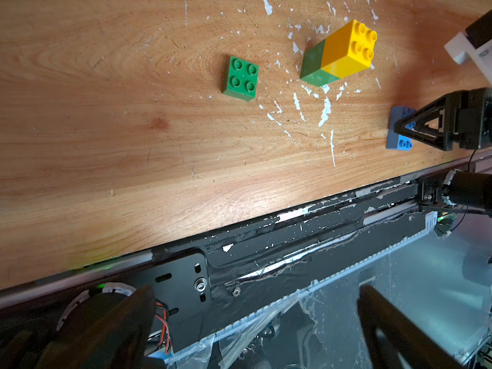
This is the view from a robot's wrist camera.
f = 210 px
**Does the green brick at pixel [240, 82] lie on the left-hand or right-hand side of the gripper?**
Left

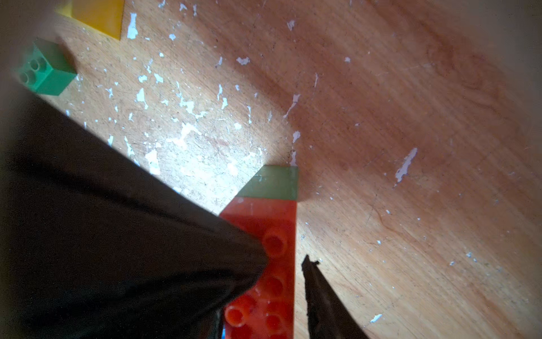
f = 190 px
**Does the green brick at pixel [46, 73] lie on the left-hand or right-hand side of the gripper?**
Left

